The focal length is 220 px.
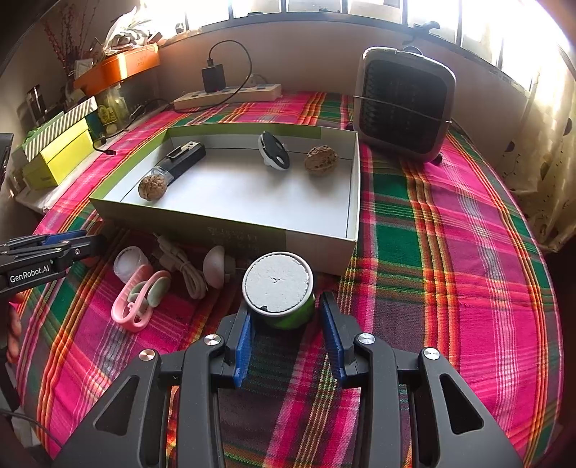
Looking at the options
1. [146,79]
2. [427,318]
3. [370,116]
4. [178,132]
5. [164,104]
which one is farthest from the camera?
[164,104]

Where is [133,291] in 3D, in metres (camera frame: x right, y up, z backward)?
(-0.102, -0.033, -0.120)

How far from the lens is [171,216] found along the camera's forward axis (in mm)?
133

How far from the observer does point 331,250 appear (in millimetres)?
120

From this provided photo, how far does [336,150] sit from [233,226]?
15.4cm

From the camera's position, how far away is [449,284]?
0.423ft

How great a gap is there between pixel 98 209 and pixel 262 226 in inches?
7.20

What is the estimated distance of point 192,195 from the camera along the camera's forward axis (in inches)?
7.66

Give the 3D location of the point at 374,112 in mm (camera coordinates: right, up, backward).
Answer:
(101, 148, -208)

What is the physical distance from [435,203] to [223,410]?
0.797 feet

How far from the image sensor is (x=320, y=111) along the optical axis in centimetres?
34.1

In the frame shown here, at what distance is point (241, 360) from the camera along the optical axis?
71 millimetres

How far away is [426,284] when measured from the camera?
0.130 metres

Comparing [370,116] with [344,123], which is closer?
[370,116]

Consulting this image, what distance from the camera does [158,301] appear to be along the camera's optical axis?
0.405 ft

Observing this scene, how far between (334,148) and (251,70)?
42.2cm

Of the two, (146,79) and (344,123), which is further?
(146,79)
